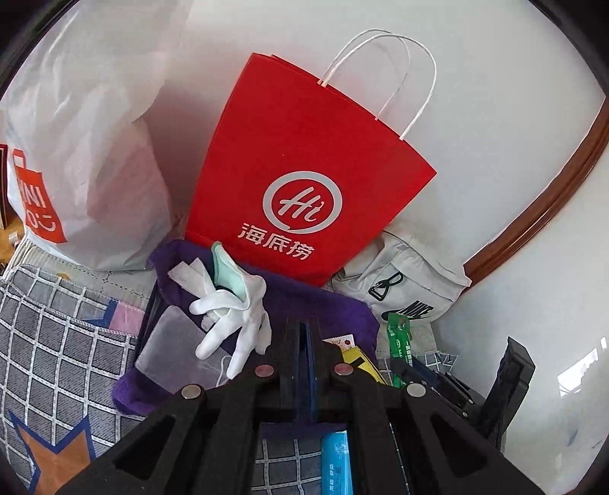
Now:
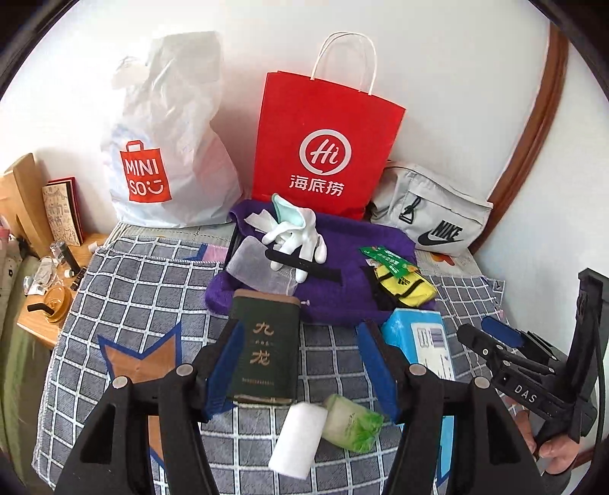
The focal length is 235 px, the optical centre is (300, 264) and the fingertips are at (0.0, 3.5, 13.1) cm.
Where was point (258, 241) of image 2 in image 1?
[183, 314]
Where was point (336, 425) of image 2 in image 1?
out of view
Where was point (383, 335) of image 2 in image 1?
[324, 450]
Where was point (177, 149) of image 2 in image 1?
[65, 177]
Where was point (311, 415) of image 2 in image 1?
out of view
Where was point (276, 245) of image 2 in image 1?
[207, 319]
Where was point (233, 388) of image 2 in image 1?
out of view
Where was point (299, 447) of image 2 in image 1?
out of view
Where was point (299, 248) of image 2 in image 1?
[237, 331]
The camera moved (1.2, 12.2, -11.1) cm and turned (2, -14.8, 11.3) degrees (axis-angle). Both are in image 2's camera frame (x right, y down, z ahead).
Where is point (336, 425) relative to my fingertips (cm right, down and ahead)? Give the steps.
Same point in image 1: out of view, so can't triangulate
Depth by eye: about 21.2 cm
Right of the camera: about 3.9 cm
Down from the camera: about 17.7 cm
From the fingertips = (right, down, depth) - fingertips = (3.9, 17.7, 21.2) - (0.0, 3.5, 13.1) = (3.9, 14.2, 8.1) cm
If I closed now, would that point be between the fingertips? no
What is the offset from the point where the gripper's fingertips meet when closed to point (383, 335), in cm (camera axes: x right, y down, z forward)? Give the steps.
Same point in image 1: (324, 450)
Lens distortion: too large to triangulate
Depth by eye: about 32.1 cm
Right of the camera: about 12.3 cm
Down from the camera: about 10.5 cm
From the fingertips = (right, down, depth) - fingertips = (12.3, 10.5, 32.1) - (0.0, 3.5, 13.1) = (12.3, 7.0, 19.0) cm
If I closed now, would that point be between the fingertips? no
